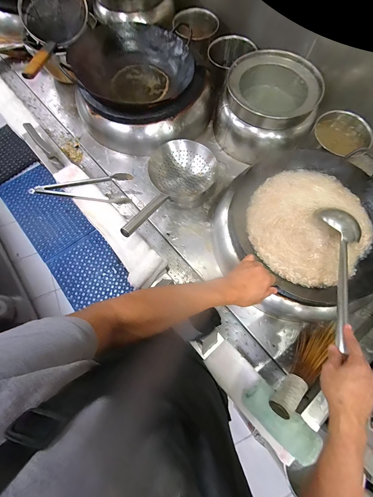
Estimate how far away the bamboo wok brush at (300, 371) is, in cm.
59.9
